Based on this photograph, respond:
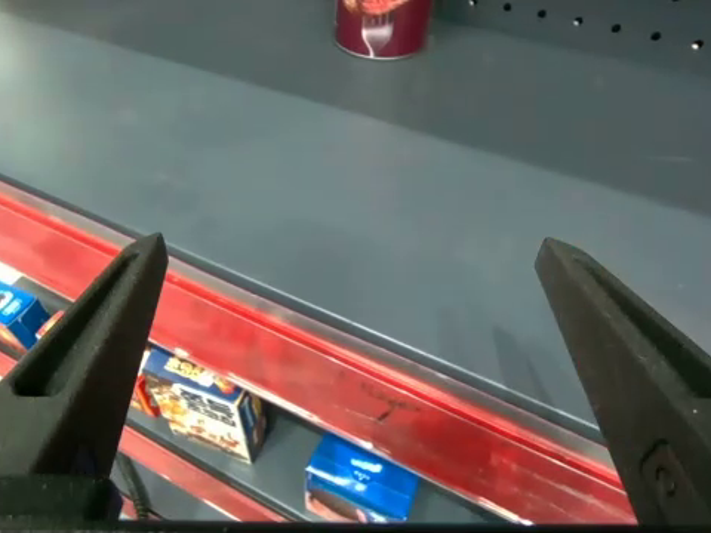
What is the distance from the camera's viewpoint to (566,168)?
254 mm

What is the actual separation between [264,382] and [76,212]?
0.386 ft

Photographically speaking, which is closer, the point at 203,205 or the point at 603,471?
the point at 603,471

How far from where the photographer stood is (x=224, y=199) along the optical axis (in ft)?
0.725

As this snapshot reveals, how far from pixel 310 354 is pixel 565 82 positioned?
237 millimetres

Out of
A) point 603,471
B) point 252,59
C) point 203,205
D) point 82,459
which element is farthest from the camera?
point 252,59

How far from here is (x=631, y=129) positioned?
278 mm

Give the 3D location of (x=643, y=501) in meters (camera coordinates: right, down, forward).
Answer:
(0.049, 0.040, 0.086)

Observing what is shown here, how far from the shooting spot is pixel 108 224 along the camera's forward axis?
8.20 inches

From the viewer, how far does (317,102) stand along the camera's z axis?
0.274 m

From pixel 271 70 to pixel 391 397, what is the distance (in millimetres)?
212

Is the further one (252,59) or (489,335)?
(252,59)

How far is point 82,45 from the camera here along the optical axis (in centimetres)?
29.1

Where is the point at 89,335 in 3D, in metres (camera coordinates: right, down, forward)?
(-0.049, 0.013, 0.086)

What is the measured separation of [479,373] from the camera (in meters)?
0.177

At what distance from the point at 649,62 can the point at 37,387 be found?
377mm

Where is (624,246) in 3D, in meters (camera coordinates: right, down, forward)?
(0.119, -0.009, 0.222)

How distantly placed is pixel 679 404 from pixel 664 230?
0.181 m

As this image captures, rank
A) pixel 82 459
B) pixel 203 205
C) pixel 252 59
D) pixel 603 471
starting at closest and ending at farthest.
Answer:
1. pixel 82 459
2. pixel 603 471
3. pixel 203 205
4. pixel 252 59

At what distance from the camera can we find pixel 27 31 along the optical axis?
0.301m

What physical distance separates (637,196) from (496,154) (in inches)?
2.72

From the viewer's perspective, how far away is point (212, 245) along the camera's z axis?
20.4 centimetres
